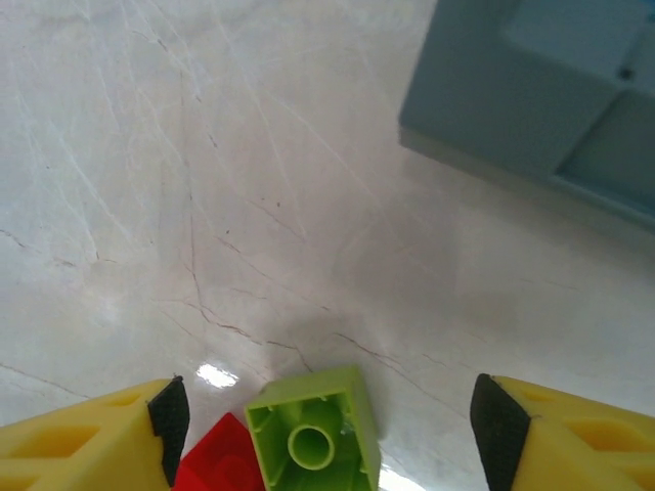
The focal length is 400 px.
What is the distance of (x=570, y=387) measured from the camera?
0.389 ft

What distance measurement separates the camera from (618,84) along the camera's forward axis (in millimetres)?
60

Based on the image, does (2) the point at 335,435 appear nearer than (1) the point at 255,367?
Yes

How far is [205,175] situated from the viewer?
0.139 meters

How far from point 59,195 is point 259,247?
3.23 inches

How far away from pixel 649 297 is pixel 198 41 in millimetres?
161

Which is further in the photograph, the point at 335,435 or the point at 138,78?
the point at 138,78

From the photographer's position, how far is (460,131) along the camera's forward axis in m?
0.077

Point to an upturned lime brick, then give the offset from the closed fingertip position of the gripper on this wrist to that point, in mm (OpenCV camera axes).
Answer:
(314,440), offset (-4, 24, 29)

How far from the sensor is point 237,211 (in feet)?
0.449

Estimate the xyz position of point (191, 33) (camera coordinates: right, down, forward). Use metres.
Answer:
(-0.045, -0.073, 0.137)

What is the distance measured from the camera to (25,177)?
15.4 centimetres

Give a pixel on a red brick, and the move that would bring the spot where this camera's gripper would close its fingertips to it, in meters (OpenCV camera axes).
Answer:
(220, 465), offset (-0.032, 0.031, 0.027)

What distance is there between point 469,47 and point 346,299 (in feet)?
0.277

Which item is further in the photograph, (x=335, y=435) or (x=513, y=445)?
(x=335, y=435)

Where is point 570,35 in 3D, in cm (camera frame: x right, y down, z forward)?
(3.6, -3.1, 5.8)

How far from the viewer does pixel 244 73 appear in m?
0.134

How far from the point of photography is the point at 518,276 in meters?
0.120
